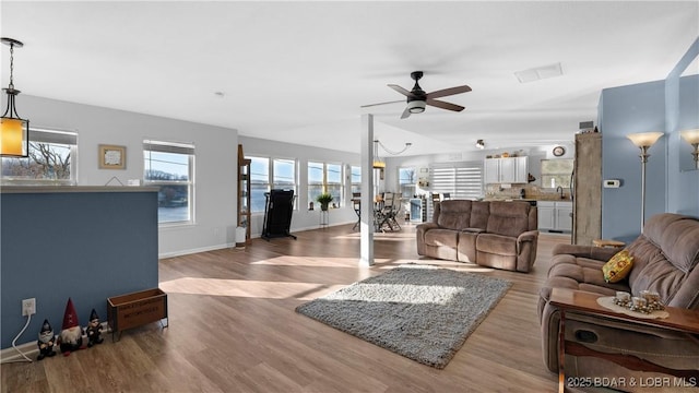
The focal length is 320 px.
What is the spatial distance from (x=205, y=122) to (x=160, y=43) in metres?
3.33

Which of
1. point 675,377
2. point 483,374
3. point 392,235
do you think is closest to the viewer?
point 675,377

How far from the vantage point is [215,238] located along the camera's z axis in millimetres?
6051

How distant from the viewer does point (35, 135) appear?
4.06m

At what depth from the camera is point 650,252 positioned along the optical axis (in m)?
2.47

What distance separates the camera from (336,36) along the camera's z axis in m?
2.46

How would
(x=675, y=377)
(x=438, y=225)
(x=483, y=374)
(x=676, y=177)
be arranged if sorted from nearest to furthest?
(x=675, y=377) → (x=483, y=374) → (x=676, y=177) → (x=438, y=225)

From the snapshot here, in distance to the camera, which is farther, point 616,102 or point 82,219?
point 616,102

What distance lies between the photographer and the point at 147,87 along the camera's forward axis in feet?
12.3

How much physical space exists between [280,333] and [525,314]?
229cm

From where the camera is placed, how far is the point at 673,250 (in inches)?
82.1

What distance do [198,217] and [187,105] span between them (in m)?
2.14

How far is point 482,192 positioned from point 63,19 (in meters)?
9.72

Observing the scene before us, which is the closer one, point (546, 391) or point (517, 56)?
point (546, 391)

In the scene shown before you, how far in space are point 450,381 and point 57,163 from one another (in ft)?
17.5

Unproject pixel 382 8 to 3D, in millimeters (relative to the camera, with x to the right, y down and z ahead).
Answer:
(218, -1233, 2074)

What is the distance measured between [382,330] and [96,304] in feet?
7.96

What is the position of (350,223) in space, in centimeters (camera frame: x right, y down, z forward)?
(2, 85, 1003)

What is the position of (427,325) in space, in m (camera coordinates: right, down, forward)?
(0.68, 1.12, 2.74)

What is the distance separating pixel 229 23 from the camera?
2.27 meters

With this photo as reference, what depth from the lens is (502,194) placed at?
29.9 ft

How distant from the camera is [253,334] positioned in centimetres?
261

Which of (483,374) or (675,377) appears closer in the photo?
(675,377)
